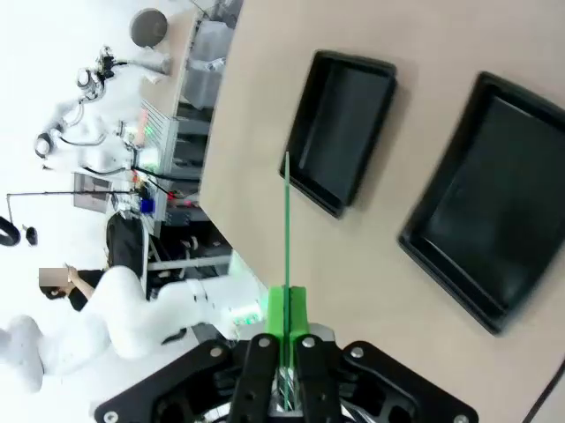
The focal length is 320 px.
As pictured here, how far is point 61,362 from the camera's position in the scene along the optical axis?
579 mm

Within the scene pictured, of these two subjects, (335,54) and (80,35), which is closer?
(335,54)

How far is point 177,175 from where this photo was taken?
1694 millimetres

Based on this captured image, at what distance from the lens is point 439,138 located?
290 mm

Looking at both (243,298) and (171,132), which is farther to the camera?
(171,132)

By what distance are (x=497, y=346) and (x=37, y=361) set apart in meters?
0.864

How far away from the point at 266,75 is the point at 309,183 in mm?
248

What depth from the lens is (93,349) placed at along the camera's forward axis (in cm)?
60.8

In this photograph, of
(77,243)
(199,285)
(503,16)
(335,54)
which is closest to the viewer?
(503,16)

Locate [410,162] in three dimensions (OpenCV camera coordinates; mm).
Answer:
(139, -63, 321)

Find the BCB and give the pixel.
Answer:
(287, 221)

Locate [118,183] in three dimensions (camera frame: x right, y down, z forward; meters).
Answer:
(-1.362, -0.303, 2.385)

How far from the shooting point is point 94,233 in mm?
2692

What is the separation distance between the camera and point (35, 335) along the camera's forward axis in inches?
22.91

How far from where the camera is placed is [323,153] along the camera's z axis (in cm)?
42.6

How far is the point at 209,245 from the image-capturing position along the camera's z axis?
8.440ft

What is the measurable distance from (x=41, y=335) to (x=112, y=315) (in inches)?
10.08

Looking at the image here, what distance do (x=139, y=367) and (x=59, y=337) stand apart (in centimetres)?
212.7
